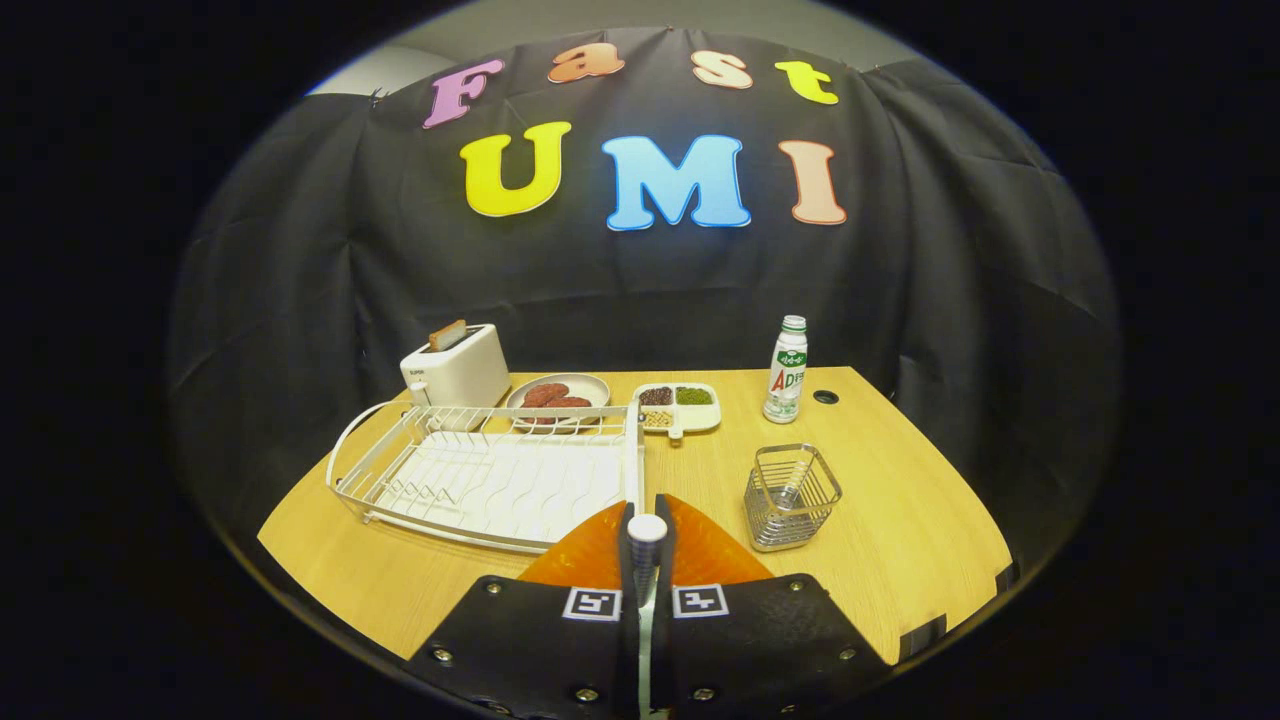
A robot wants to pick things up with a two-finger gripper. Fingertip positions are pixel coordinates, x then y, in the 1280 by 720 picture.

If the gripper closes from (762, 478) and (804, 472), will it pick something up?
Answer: No

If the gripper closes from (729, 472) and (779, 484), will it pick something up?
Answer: Yes

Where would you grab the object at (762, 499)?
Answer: [[745, 473], [822, 475]]

